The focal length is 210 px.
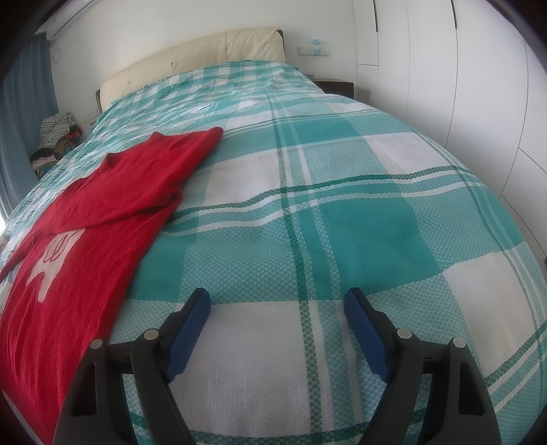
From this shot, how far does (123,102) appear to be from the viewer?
102.5cm

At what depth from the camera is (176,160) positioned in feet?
0.737

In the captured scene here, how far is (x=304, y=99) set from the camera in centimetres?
37.7

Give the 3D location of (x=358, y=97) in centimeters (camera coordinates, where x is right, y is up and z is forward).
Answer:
(71.6, 119.8, 142.9)

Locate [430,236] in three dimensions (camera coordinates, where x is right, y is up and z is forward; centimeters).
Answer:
(10.9, 0.0, 11.9)

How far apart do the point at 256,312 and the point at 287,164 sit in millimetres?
141

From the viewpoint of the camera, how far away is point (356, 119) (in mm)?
237

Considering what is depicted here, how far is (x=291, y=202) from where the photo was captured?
0.159m

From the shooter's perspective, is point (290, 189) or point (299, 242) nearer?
point (299, 242)

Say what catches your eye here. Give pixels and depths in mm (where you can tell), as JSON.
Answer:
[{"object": "small red knit sweater", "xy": [102, 205], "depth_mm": 200}, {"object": "cream headboard", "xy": [204, 58]}]

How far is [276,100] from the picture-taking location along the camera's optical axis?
401 mm

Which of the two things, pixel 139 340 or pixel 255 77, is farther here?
pixel 255 77

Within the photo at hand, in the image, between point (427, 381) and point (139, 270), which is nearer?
point (427, 381)

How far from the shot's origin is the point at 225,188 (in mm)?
188

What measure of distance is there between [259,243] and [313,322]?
0.065 metres

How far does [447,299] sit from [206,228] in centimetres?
17.6

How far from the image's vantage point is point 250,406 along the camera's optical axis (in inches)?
2.82

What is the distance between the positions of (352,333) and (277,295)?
1.77 inches
